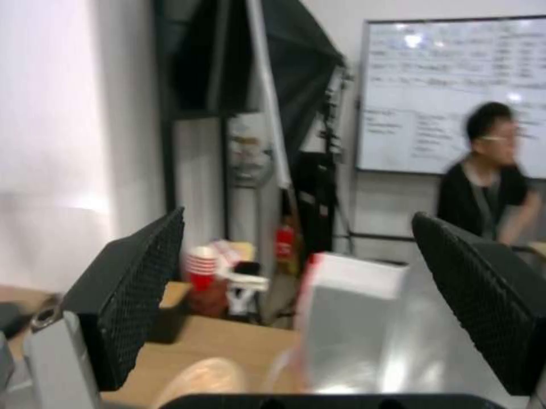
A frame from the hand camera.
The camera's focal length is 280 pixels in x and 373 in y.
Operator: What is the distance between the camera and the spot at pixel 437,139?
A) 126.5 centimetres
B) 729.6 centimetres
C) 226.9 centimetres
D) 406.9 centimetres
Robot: C
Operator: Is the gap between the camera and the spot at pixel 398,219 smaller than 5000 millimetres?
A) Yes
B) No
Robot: A
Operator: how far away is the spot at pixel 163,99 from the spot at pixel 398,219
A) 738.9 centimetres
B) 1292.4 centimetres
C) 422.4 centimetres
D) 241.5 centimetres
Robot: D
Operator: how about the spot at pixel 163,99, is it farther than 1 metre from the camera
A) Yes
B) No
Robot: B
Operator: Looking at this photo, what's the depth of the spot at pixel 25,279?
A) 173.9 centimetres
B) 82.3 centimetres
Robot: B
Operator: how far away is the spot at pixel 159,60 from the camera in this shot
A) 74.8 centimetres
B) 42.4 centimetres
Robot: A
